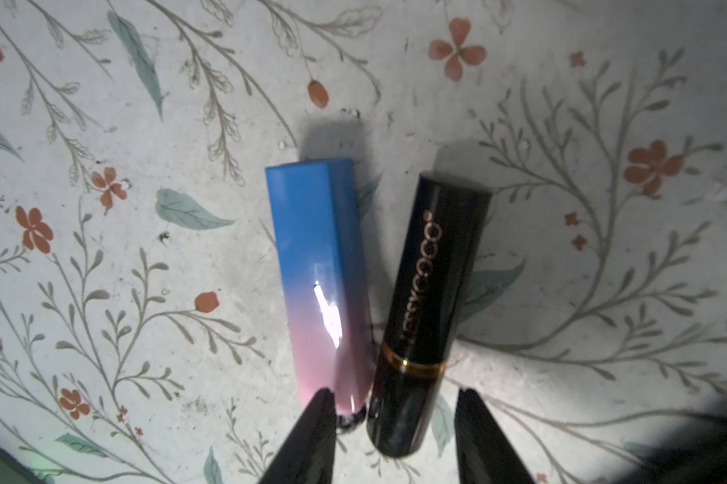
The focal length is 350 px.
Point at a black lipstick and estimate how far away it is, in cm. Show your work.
Pixel: (428, 295)
Opposite edges: (390, 309), (456, 325)
Span in the image = sqrt((456 - 390)^2 + (325 - 309)^2) = 68 px
Physical span: about 1.8 cm
Depth = focal length * physical span / span in the image = 350 * 1.8 / 68 = 9.3 cm
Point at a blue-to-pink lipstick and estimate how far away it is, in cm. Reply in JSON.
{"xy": [319, 275], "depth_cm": 9.2}
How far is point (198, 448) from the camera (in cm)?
14.4
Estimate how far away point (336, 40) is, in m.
0.098
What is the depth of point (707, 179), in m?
0.086
